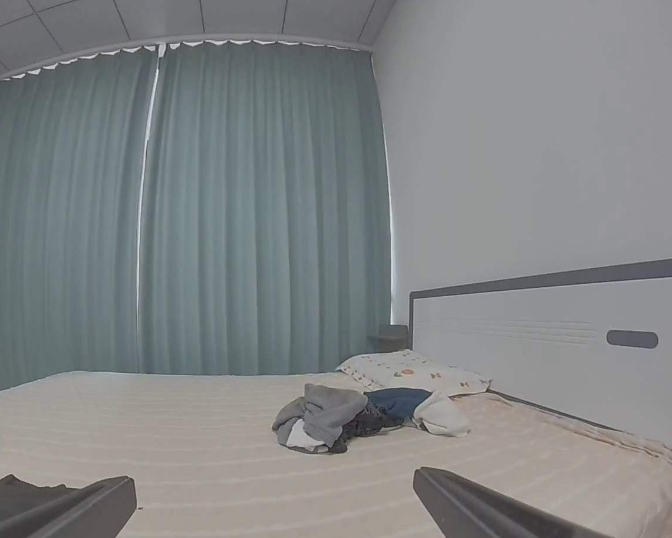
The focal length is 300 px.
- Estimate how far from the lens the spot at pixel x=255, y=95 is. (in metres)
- 2.09 m
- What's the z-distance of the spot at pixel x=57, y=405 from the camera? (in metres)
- 0.69 m
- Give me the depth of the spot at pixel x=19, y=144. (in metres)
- 1.54 m
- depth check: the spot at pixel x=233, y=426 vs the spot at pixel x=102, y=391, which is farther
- the spot at pixel x=102, y=391
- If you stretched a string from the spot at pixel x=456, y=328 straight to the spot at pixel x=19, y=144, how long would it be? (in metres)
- 3.21 m
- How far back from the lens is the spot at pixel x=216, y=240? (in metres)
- 1.86 m
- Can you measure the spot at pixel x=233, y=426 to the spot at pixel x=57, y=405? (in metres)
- 0.66 m
